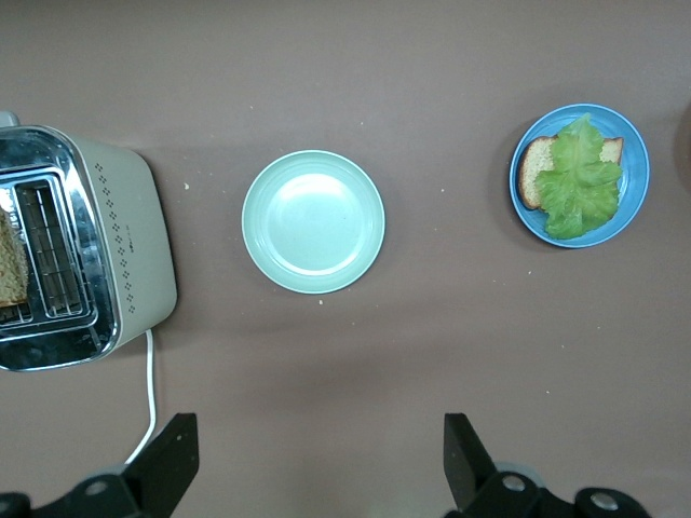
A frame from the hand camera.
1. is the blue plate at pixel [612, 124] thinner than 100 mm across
No.
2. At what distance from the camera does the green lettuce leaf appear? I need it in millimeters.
575 mm.
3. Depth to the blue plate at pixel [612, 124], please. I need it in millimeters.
592 mm.
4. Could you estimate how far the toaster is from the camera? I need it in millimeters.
419 mm.
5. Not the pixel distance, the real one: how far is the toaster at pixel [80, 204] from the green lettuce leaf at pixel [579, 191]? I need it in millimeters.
611 mm.
